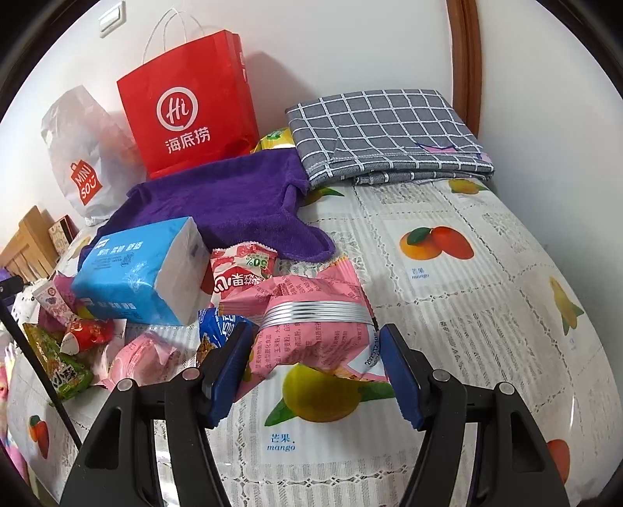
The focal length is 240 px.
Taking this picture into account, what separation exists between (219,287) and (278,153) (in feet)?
0.855

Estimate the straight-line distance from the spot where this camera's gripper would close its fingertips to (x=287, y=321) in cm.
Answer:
4.1

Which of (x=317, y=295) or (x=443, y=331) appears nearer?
(x=317, y=295)

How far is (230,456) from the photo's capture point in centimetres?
10.8

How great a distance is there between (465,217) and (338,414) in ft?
0.841

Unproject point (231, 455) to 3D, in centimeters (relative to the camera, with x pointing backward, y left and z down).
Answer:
(-10.8, 5.3, 11.8)

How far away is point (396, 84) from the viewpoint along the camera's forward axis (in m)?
0.384

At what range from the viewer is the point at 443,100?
1.205 ft

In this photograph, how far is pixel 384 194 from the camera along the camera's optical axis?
0.298 meters

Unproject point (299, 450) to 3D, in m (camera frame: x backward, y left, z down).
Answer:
(-0.111, 0.010, 0.109)

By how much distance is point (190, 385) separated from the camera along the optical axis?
0.207ft

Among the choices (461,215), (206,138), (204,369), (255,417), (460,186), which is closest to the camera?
(204,369)

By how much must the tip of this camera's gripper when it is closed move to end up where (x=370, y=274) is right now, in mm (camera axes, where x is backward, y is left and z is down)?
(-75, -46, -29)

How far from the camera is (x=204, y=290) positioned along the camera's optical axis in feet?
0.695

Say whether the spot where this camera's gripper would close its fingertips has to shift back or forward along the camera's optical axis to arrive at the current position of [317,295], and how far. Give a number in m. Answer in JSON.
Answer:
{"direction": "back", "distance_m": 0.027}

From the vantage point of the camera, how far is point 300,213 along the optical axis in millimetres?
280

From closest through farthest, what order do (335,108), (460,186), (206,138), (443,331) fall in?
(443,331), (460,186), (206,138), (335,108)

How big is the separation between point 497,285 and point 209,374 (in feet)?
0.753

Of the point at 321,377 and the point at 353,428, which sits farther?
the point at 321,377

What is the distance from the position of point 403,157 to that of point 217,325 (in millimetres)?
314

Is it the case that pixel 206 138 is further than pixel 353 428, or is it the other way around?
pixel 206 138

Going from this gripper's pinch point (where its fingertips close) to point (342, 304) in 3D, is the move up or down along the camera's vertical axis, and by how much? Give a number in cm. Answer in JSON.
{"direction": "up", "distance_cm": 2.0}

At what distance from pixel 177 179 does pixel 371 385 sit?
1.473 feet

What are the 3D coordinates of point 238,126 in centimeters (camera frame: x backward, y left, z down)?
(-34.2, 13.1, -23.5)

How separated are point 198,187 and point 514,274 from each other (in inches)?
18.74

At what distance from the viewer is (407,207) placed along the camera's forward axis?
271mm

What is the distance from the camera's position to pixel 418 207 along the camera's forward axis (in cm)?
26.9
